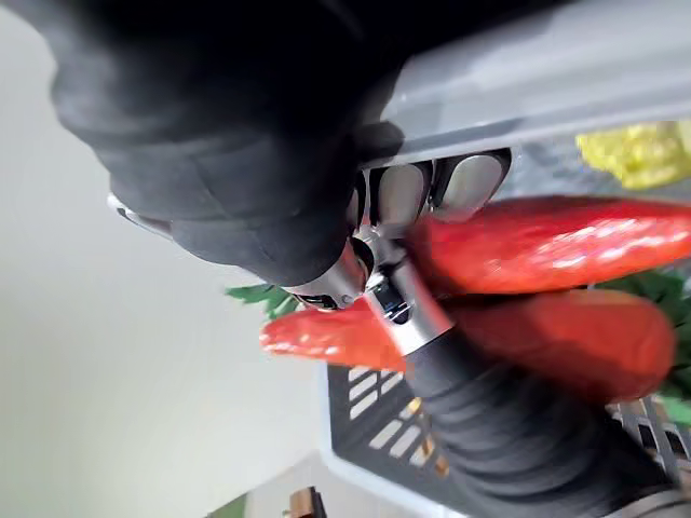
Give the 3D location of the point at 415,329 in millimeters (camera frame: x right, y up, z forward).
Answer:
(38, -29, 158)

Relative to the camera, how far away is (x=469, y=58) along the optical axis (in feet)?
0.18

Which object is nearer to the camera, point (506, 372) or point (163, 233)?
point (163, 233)

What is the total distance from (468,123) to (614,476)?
0.593 feet

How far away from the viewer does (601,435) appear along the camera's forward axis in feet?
0.50

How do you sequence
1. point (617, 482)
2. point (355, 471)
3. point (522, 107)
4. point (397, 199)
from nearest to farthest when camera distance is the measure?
point (522, 107), point (397, 199), point (617, 482), point (355, 471)

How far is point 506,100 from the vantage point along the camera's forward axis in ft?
0.20

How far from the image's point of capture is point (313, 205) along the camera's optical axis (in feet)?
0.21

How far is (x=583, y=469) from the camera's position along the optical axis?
0.15 metres

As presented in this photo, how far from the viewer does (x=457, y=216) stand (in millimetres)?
106

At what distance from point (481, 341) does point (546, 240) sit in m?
0.06

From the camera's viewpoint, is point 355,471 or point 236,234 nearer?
point 236,234

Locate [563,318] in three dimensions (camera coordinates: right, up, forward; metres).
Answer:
(0.111, -0.024, 0.160)

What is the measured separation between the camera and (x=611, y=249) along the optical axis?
0.13 m

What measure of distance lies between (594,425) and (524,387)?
3.9 cm

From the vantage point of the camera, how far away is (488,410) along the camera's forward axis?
0.15 meters

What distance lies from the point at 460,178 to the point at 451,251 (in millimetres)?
73

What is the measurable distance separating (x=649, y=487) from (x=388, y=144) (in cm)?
20.0

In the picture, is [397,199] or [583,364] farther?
[583,364]

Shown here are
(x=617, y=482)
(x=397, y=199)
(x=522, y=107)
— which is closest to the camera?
(x=522, y=107)

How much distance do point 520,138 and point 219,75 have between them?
59 mm

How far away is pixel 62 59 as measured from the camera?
39mm

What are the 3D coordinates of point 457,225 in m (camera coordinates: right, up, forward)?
(0.057, 0.022, 0.154)
